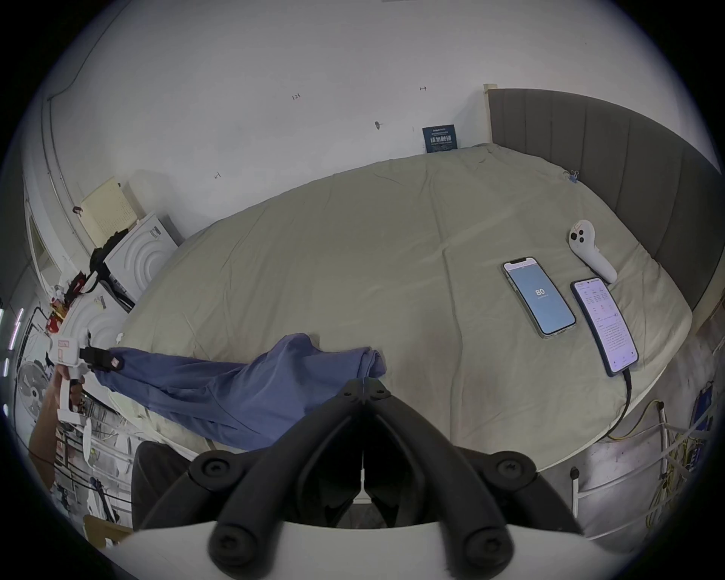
Question: Distance of the surface at [253, 115] from the lens? Tell me briefly.
Answer: The camera is 79.0 cm from the surface at [253, 115].

Question: Distance of the surface at [378, 116] from the lens? Tell me briefly.
Answer: The camera is 84.6 cm from the surface at [378, 116].

Question: Distance of the surface at [355, 200] from the lens? Tell me briefly.
Answer: The camera is 62.1 cm from the surface at [355, 200].

